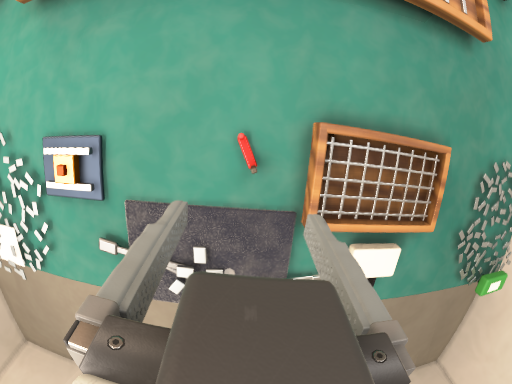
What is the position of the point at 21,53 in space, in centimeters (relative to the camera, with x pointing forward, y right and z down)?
(28.4, -46.6, -27.5)

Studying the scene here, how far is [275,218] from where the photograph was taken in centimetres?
38.7

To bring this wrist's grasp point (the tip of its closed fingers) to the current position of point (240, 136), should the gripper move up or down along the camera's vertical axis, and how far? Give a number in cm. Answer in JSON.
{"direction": "up", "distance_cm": 9.6}

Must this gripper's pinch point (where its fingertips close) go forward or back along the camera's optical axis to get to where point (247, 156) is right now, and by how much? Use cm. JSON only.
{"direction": "forward", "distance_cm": 19.2}

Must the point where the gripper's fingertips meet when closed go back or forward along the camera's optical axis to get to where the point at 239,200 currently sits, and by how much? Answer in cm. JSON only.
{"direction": "forward", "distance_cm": 21.7}

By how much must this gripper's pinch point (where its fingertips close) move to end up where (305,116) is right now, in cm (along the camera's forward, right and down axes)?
(18.8, 8.0, -13.0)

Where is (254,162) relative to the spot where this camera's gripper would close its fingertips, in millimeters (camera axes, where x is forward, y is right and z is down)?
(195, 4, -61)

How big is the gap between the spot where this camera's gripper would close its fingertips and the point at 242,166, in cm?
21.1

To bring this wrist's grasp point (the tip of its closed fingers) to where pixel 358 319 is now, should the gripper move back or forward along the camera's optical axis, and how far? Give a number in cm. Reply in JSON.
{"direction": "back", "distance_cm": 8.9}

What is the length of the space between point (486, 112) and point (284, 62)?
461mm

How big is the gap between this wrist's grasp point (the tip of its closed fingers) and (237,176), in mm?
212

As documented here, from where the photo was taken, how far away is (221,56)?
326 millimetres

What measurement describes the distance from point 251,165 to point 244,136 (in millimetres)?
43

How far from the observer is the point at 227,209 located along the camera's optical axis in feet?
1.245

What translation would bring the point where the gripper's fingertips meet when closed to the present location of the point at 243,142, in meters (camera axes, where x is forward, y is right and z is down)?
(0.186, -0.012, -0.089)

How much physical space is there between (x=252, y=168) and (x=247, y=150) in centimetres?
3.7

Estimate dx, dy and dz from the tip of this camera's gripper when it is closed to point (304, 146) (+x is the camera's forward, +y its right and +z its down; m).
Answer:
(0.200, 0.079, -0.087)

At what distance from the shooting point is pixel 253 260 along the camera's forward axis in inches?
15.94

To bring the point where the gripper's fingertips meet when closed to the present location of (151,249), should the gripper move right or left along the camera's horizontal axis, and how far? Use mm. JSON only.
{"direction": "left", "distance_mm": 41}

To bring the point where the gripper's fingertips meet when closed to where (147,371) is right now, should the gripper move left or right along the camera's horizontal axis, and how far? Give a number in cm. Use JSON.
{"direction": "left", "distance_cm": 1.8}
